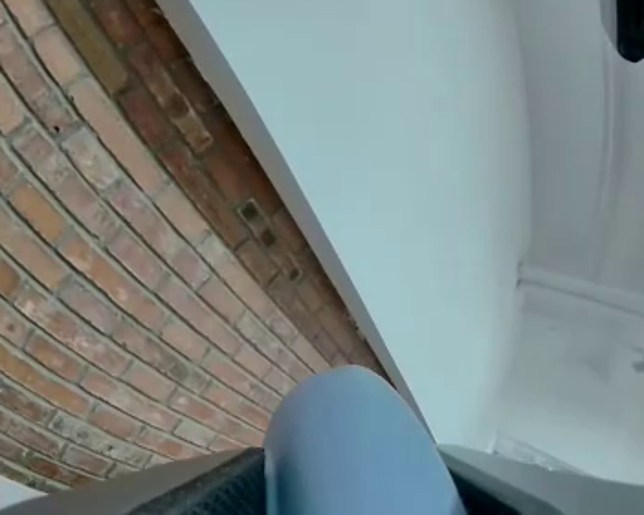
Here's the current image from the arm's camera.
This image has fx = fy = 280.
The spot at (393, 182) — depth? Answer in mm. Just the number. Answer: 734
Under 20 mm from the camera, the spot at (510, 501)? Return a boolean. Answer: false
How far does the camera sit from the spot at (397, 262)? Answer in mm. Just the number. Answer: 804
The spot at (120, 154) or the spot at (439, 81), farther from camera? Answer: spot at (439, 81)
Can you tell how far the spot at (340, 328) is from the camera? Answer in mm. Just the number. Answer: 892
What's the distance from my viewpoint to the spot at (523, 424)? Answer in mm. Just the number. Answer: 2782
